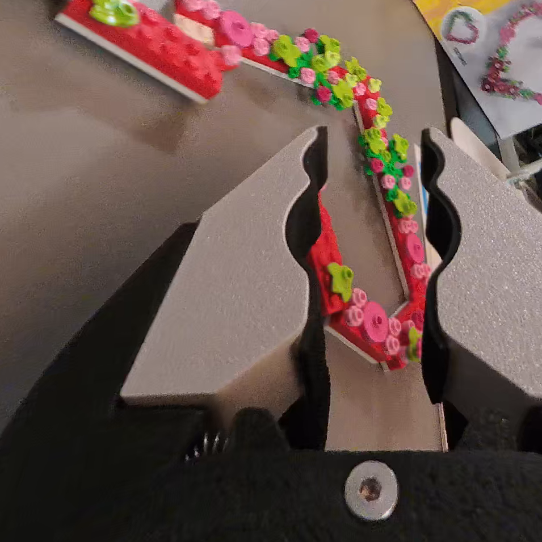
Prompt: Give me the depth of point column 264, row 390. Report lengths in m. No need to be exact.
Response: I'd estimate 0.08 metres.

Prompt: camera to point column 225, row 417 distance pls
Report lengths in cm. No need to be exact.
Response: 7 centimetres.

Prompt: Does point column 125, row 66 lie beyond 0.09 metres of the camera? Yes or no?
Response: yes

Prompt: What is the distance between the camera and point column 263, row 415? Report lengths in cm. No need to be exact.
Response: Around 7 centimetres.

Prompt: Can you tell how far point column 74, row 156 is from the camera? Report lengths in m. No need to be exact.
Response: It's roughly 0.14 metres from the lens.

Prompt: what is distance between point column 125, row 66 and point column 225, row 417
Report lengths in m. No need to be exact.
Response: I'd say 0.12 metres.

